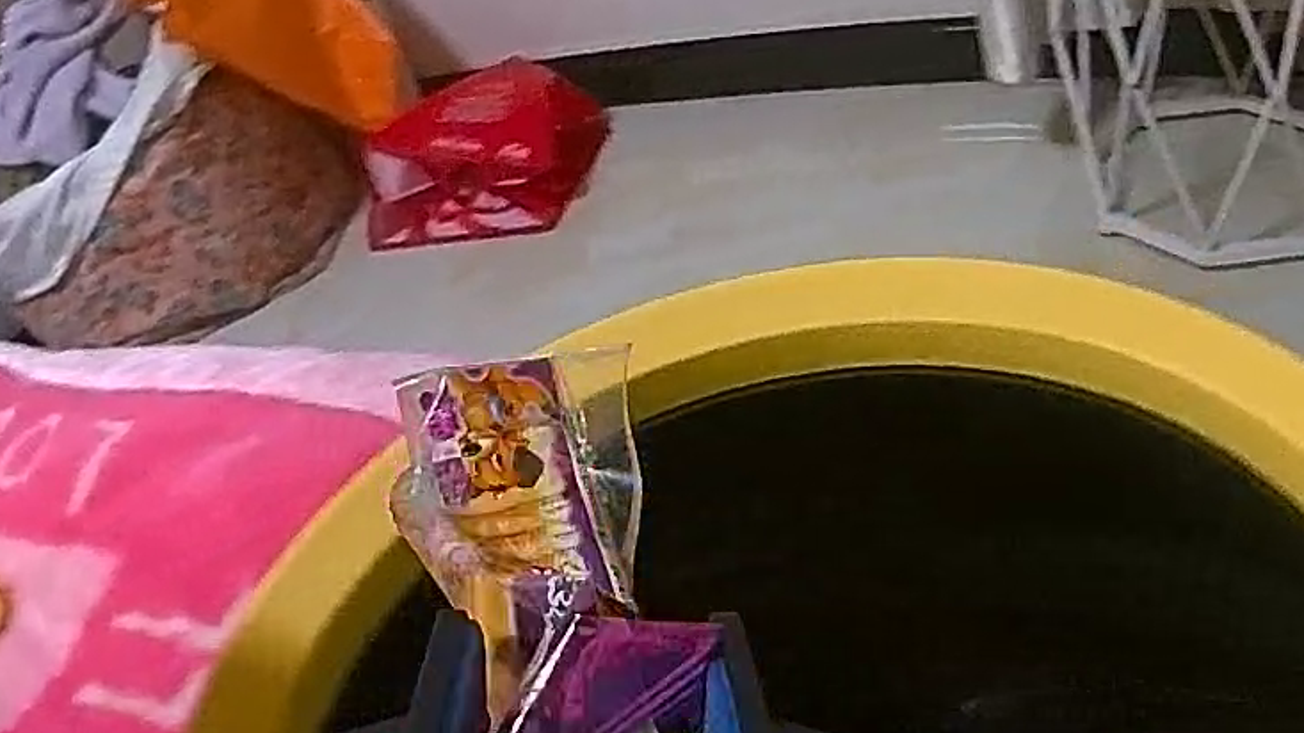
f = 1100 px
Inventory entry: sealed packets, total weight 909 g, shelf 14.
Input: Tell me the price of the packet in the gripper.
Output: Can't tell from the photo.
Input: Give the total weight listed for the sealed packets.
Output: 909 g
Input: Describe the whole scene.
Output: A gripper holds a clear and purple packet over a large dark surface with a yellow rim. Pink fabric with pale markings lies on the left, and a shiny red item rests on the pale floor near the wall. A rounded brown object draped with cloth is at the upper left, and a white open frame stands at the upper right.
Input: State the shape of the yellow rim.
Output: It is curved, like part of a circle.
Input: What is the depth value of the object seen at (171,210) (cm)? Tell me briefly.
Output: Roughly 141 centimetres from the viewpoint.
Input: Depth-wise, the orange bag seen at (278,15) or the blanket seen at (29,531): which comes first? Answer in a sentence.
Output: I'd say the blanket.
